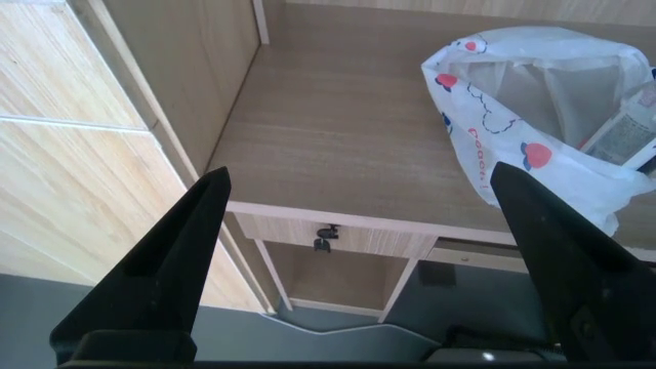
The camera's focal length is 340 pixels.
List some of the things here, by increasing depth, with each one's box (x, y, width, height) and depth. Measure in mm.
- white box: [581, 81, 75, 88]; 316 mm
- wooden cabinet: [0, 0, 656, 321]; 444 mm
- wooden desk: [210, 4, 446, 301]; 501 mm
- white plastic bag: [421, 27, 235, 208]; 518 mm

